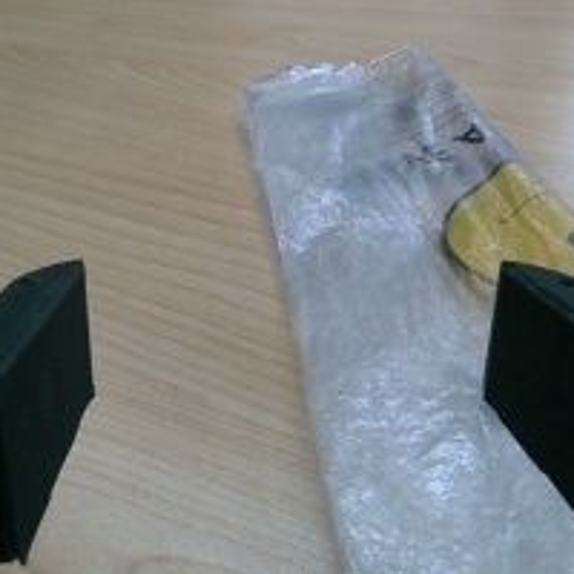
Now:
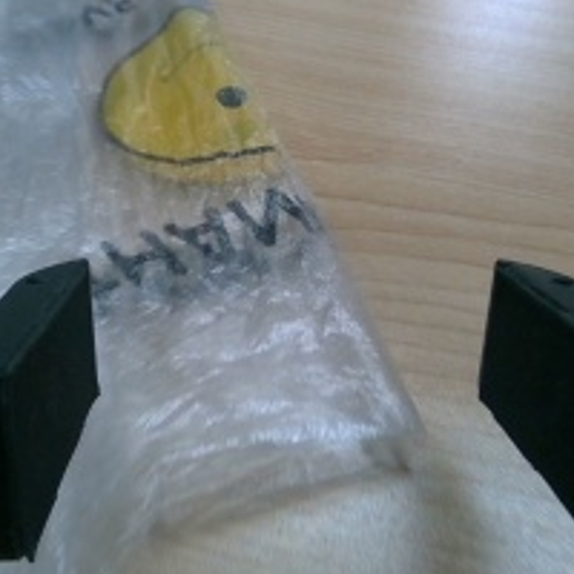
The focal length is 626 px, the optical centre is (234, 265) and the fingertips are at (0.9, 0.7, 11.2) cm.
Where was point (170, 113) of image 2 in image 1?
[526, 251]
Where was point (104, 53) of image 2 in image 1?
[438, 194]
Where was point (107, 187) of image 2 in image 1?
[484, 311]
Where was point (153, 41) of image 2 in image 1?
[483, 187]
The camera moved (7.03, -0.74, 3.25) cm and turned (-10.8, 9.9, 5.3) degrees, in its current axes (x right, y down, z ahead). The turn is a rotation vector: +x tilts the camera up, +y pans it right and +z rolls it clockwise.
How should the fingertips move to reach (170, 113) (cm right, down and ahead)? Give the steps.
Match in image 1: (526, 251)
Lens distortion: small
Corrected for the turn = (526, 251) rotated by (10.8, -9.9, -5.3) degrees = (401, 114)
Parallax in x = 401 - 170 = 231 px
Pixels from centre = 401 - 234 = 167 px
Depth = (focal length * move right - pixels from centre * move ahead) / parallax = (626 * 7.03 - 167 * 3.25) / 231 = (4400.78 - 542.75) / 231 = 3858.03 / 231 = 16.7 cm
Right of the camera = (x - centre x) * depth / focal length = (170 - 234) * 16.7 / 626 = -1.7 cm
Down from the camera = (y - centre y) * depth / focal length = (113 - 265) * 16.7 / 626 = -4.1 cm
From the fingertips = (right, down, depth) - fingertips = (-1.7, -4.1, 16.7) - (0.9, 0.7, 11.2) = (-2.6, -4.8, 5.5) cm
Would the fingertips close on that exact spot? no
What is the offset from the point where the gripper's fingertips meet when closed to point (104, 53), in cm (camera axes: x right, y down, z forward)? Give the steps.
Match in image 1: (438, 194)
Lens distortion: small
Corrected for the turn = (438, 194) rotated by (10.8, -9.9, -5.3) degrees = (317, 62)
Parallax in x = 317 - 104 = 213 px
Pixels from centre = 317 - 234 = 83 px
Depth = (focal length * move right - pixels from centre * move ahead) / parallax = (626 * 7.03 - 83 * 3.25) / 213 = (4400.78 - 269.75) / 213 = 4131.03 / 213 = 19.4 cm
Right of the camera = (x - centre x) * depth / focal length = (104 - 234) * 19.4 / 626 = -4.0 cm
Down from the camera = (y - centre y) * depth / focal length = (53 - 265) * 19.4 / 626 = -6.6 cm
From the fingertips = (right, down, depth) - fingertips = (-4.0, -6.6, 19.4) - (0.9, 0.7, 11.2) = (-4.9, -7.3, 8.2) cm
Would the fingertips close on that exact spot? no
